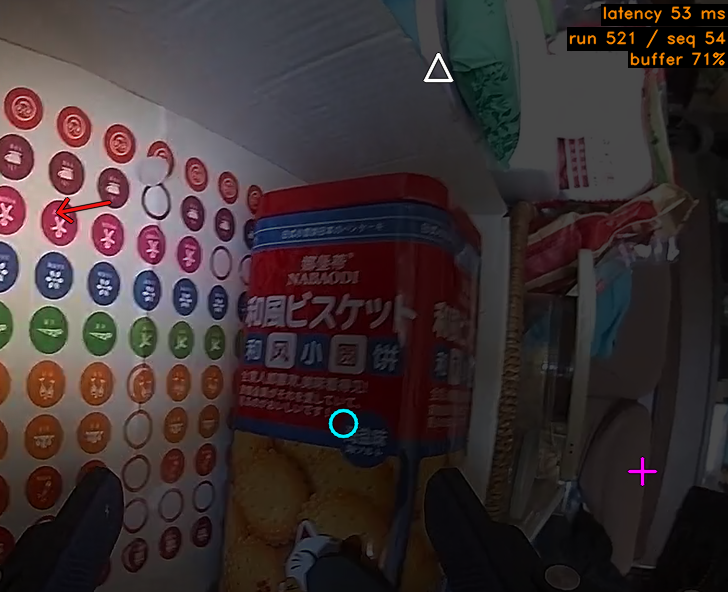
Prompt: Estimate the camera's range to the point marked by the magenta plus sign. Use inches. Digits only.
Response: 56.4

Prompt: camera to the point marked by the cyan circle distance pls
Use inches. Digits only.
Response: 5.4

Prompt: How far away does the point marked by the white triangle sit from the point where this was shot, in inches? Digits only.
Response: 10.3

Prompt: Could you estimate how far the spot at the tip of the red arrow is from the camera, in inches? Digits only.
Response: 4.1

